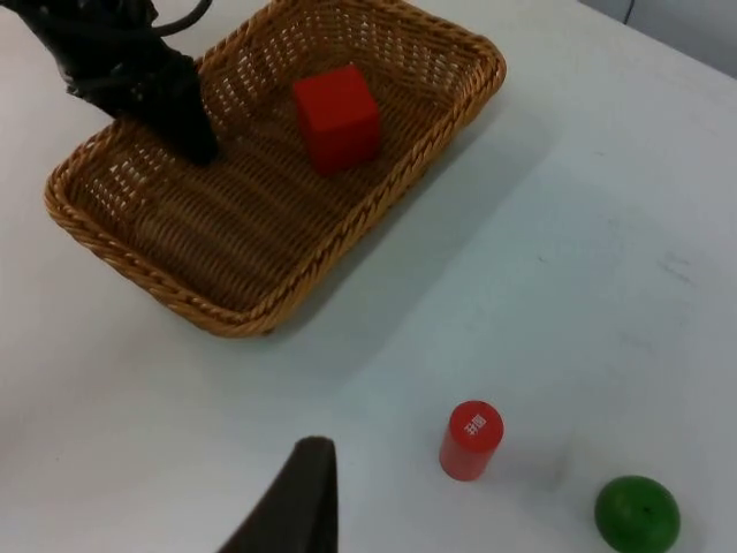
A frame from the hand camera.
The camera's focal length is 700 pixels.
Facing the camera, which way do I nudge the red cube at (336,104) so it gets nearer the red cylinder at (475,432), my right or left?
Answer:
Left.
After releasing the red cylinder at (475,432), which way in the camera image should the wrist move to get to the red cube at (336,104), right or left?
Answer:
Left.
In photo terms, if a rope tied to the basket at (228,241) is pulled rightwards, does the basket at (228,241) move toward the centre or away from the centre?
Answer:
Toward the centre.
